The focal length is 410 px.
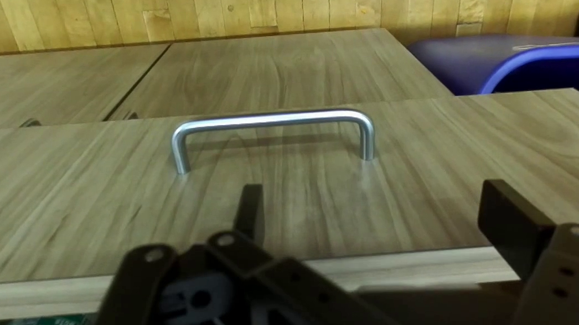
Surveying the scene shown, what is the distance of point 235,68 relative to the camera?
25.22 inches

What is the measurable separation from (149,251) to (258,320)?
1.36 inches

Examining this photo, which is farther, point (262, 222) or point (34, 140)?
point (34, 140)

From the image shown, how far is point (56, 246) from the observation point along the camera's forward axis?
0.172 m

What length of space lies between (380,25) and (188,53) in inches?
17.02

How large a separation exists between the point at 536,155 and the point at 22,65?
0.822m

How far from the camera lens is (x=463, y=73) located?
52.7cm

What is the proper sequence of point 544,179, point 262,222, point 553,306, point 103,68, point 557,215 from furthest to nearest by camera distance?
1. point 103,68
2. point 544,179
3. point 557,215
4. point 262,222
5. point 553,306

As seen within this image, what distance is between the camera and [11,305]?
0.535ft

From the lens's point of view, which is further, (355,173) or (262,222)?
(355,173)

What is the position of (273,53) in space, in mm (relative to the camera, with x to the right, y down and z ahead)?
(-27, -190, 704)

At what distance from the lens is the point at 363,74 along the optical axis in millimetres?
578

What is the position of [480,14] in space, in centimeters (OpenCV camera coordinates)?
(42.4, -32.9, 89.3)

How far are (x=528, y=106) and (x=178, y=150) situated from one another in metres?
0.221

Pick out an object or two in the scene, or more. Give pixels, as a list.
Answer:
- silver drawer handle [272, 120]

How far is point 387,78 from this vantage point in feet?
1.839

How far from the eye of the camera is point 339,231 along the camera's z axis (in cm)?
17.0

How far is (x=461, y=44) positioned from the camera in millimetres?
714
